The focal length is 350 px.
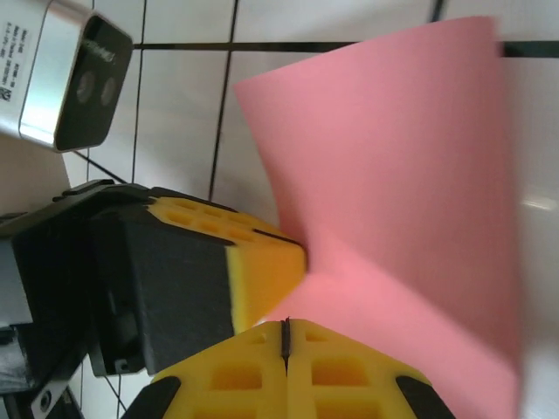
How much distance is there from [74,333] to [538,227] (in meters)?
0.142

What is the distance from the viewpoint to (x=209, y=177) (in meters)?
0.190

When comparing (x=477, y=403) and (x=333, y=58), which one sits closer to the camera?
(x=477, y=403)

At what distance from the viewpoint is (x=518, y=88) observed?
0.295ft

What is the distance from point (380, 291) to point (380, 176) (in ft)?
0.133

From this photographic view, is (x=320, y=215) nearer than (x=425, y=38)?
No

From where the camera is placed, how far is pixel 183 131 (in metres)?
0.204

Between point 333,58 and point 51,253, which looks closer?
point 51,253

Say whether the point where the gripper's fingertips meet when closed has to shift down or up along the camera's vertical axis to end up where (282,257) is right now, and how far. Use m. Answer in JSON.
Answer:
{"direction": "up", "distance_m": 0.018}

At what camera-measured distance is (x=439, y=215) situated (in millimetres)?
106

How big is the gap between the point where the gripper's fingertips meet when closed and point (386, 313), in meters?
0.046

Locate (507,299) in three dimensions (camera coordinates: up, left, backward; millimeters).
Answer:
(-24, -64, -95)

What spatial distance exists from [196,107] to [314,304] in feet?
0.410

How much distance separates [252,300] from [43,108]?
8.6 centimetres

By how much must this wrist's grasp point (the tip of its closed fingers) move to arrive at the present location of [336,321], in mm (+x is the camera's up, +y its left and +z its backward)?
(-9, -21, -44)

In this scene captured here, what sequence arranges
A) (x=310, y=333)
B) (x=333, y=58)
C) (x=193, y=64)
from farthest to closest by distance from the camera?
(x=193, y=64), (x=333, y=58), (x=310, y=333)

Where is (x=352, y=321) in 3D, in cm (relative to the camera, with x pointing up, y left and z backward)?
(-4.1, -2.8, -13.2)

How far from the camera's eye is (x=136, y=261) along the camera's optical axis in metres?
0.112

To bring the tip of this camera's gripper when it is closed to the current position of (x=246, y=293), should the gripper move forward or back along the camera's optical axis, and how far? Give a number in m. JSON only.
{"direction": "forward", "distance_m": 0.025}

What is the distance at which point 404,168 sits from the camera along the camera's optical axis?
11.3 centimetres

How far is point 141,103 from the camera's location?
0.239 meters

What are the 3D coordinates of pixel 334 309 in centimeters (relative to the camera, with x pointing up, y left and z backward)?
(-3.8, -2.2, -13.7)

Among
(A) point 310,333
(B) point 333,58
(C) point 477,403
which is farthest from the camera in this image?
(B) point 333,58

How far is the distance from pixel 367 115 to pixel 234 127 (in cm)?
7.4

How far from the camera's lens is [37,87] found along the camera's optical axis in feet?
0.307

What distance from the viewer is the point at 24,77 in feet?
0.304

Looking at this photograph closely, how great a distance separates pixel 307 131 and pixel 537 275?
90 millimetres
